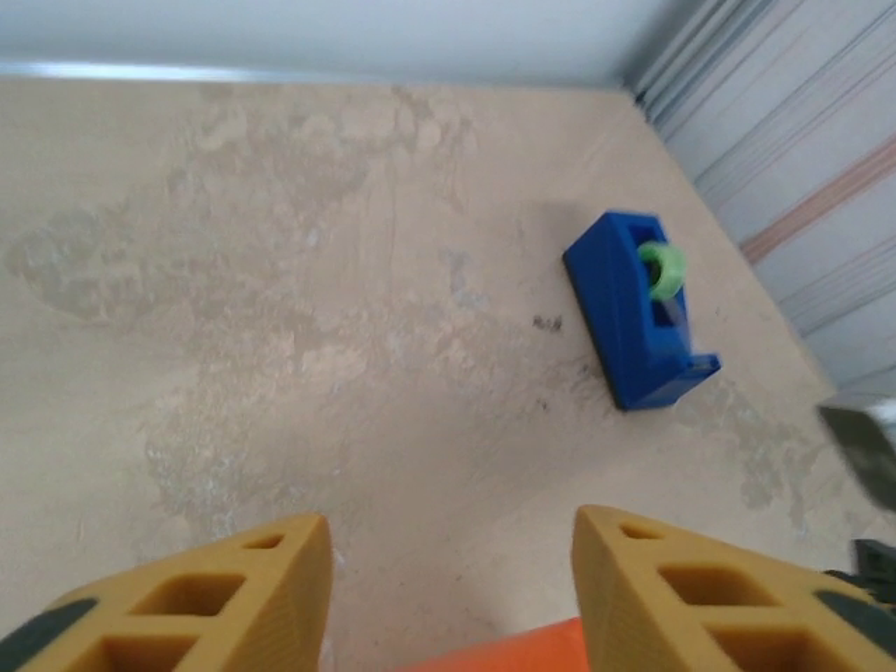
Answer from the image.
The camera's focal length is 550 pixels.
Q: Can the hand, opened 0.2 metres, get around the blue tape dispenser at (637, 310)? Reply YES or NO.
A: YES
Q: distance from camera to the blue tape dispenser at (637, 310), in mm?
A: about 415 millimetres
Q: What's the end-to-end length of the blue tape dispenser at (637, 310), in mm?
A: about 160 millimetres
